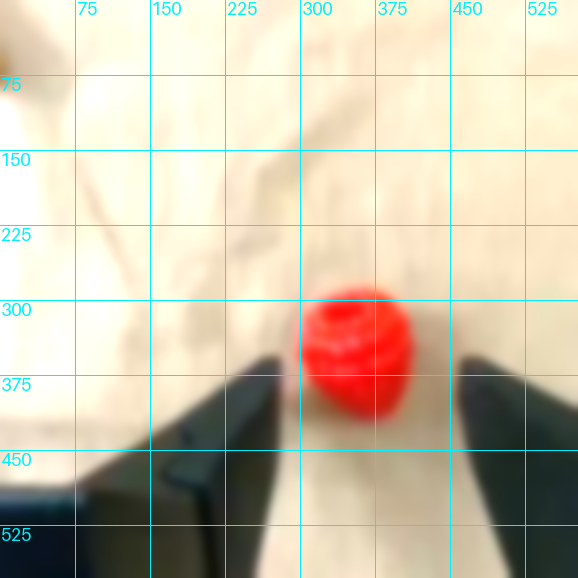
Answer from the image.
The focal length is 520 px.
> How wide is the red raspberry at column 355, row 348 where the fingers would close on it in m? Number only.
0.023
